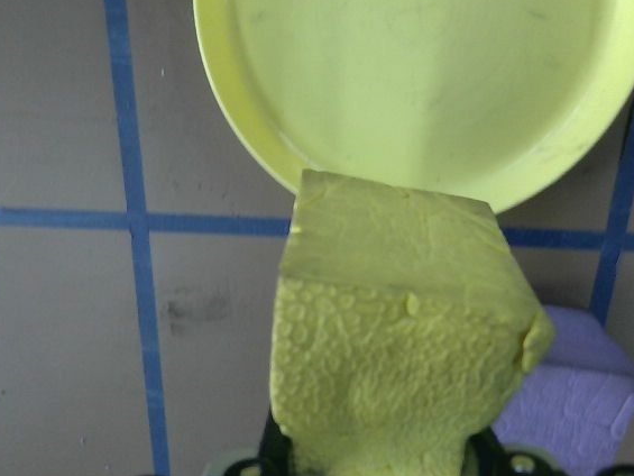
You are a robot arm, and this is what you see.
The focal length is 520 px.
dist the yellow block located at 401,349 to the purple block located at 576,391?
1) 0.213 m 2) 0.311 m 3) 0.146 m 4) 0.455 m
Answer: 3) 0.146 m
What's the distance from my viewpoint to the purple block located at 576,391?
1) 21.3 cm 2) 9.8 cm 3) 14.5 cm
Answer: 1) 21.3 cm
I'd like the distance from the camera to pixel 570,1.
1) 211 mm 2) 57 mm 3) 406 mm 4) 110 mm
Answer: 1) 211 mm
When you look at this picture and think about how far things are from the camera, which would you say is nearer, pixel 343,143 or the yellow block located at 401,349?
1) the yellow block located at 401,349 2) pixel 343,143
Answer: 1) the yellow block located at 401,349
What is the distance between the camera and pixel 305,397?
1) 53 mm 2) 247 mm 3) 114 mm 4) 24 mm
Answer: 3) 114 mm
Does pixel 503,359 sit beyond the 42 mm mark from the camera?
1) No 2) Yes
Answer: 2) Yes
